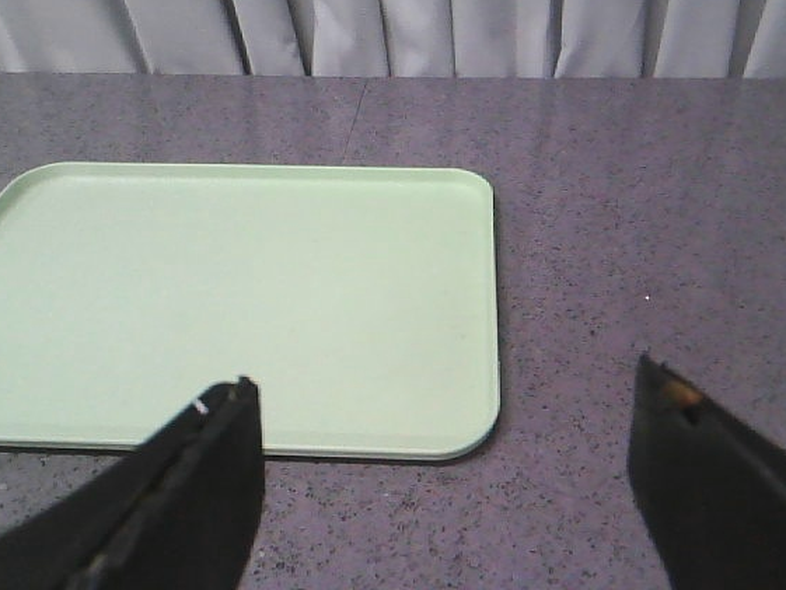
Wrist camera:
(1) Tell the distance of the fingers tips to the tray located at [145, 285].
Solution: 39.2cm
